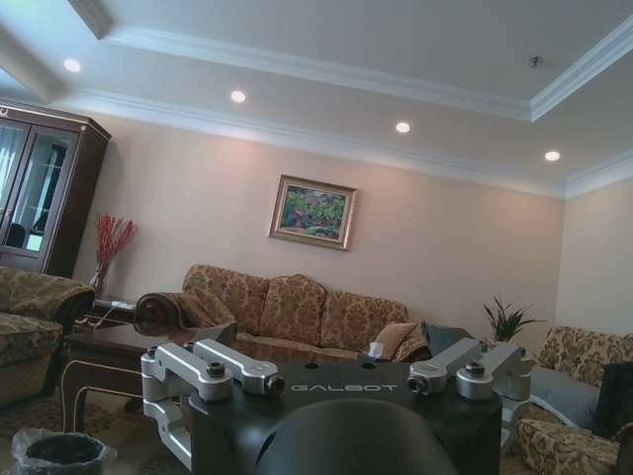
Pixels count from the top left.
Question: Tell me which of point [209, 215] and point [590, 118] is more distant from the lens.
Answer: point [209, 215]

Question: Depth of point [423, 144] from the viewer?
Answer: 3.80 m

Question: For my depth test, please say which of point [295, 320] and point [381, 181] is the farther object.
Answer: point [381, 181]

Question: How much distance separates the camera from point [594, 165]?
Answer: 3.56 m

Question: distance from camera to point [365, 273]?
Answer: 3.77 m

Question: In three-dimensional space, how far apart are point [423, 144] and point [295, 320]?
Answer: 2.10 m

